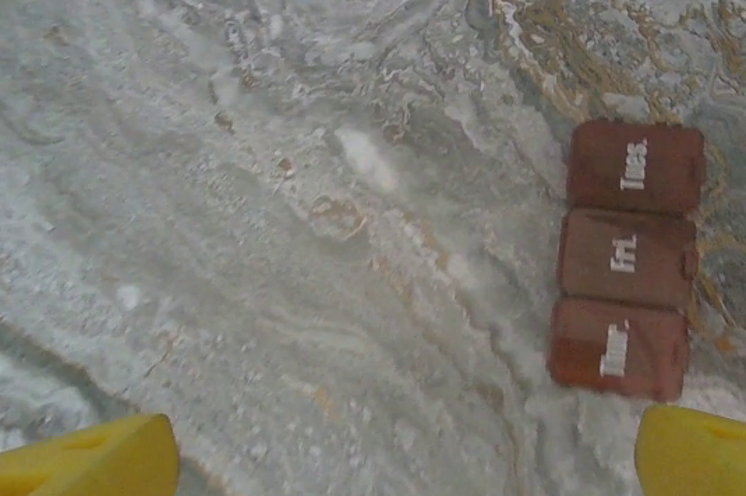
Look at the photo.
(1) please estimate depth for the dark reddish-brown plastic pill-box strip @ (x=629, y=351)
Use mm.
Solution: 163 millimetres
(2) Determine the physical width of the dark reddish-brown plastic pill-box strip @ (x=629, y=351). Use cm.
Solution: 2.6 centimetres
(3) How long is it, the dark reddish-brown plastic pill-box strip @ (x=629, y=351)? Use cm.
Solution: 4.0 centimetres
